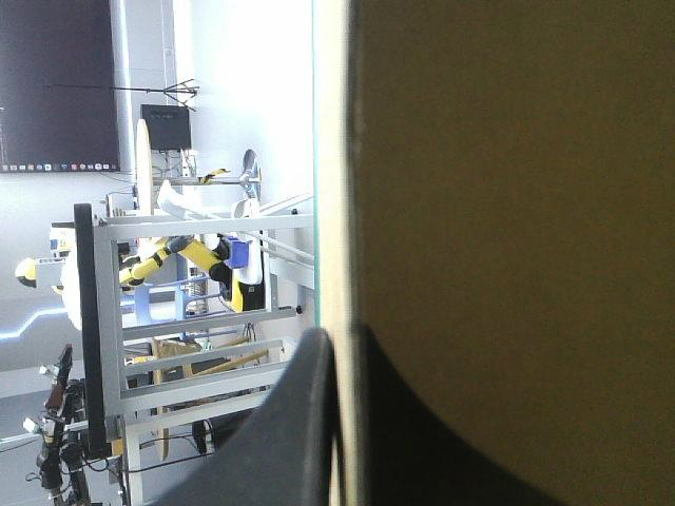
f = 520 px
Input: Range to the spot at pixel 61,32? Use a full sentence.
Output: From the lens, the spot at pixel 61,32 is about 526cm away.
Input: How far do you reckon the spot at pixel 61,32 is from the spot at pixel 211,161? Use a full sentence.
Output: The spot at pixel 61,32 and the spot at pixel 211,161 are 202cm apart.
Input: Quick one: how much further out is the spot at pixel 268,188 than the spot at pixel 165,365? Use a full sentence.
Output: The distance from the camera to the spot at pixel 268,188 exceeds that to the spot at pixel 165,365 by 85cm.
Input: how far away is the spot at pixel 118,162 from the camera in this shot
Use a full sentence.
Output: The estimated depth of the spot at pixel 118,162 from the camera is 556cm.
Input: Which of the spot at pixel 249,75 and the spot at pixel 211,161 is at the greater distance from the camera? Use a full sentence.
Output: Comparing how far the spot at pixel 249,75 and the spot at pixel 211,161 are from the camera, the farther is the spot at pixel 211,161.
Input: how far away is the spot at pixel 234,288 from the camera in this shot
Use a full sentence.
Output: Seen from the camera, the spot at pixel 234,288 lies at a depth of 368cm.
